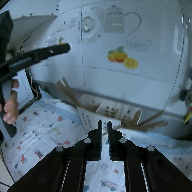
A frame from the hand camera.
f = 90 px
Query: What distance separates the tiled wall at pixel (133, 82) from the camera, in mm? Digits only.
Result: 278
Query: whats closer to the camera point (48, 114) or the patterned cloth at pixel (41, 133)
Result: patterned cloth at pixel (41, 133)
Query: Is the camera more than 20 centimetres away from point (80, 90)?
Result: Yes
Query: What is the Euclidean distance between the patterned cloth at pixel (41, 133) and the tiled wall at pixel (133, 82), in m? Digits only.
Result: 0.432
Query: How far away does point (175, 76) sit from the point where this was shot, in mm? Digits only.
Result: 193
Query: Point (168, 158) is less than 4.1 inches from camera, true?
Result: No
